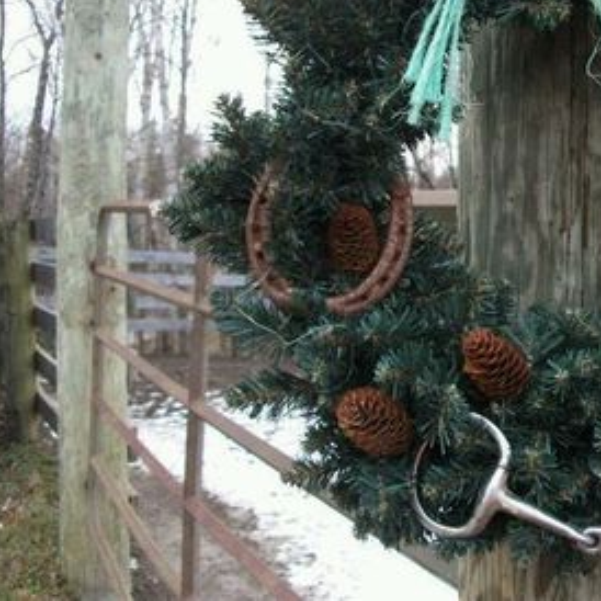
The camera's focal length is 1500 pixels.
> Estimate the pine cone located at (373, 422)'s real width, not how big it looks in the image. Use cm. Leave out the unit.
3.7
